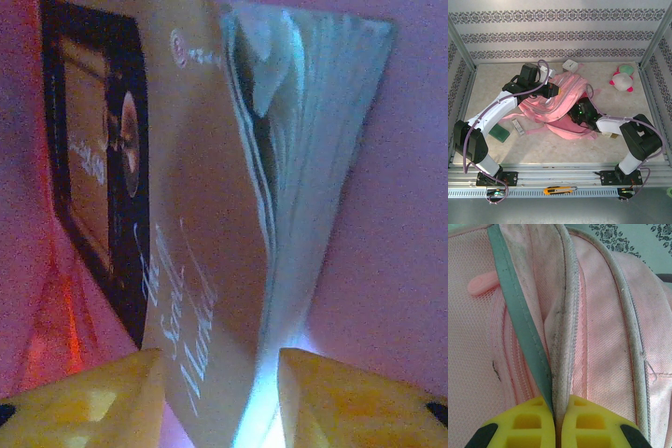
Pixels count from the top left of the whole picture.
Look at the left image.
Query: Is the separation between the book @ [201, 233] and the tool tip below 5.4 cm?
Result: Yes
